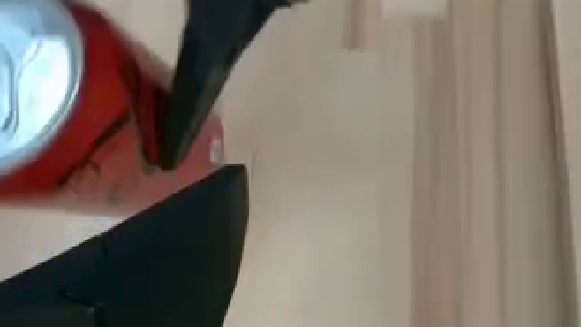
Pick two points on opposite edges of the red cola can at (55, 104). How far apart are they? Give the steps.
True size ≈ 5.8 cm
Endpoints: (23, 203), (89, 5)
Size in pixels = √((89 − 23)² + (203 − 5)²) = 209 px
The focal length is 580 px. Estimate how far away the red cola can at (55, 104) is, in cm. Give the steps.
Depth = focal length × true size / size in pixels = 580 × 5.8 / 209 = 16.1 cm
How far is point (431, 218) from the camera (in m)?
0.323
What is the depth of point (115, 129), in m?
0.165
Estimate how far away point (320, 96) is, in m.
0.343
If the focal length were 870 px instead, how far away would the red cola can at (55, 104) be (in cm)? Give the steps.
Depth = focal length × true size / size in pixels = 870 × 5.8 / 209 = 24.1 cm
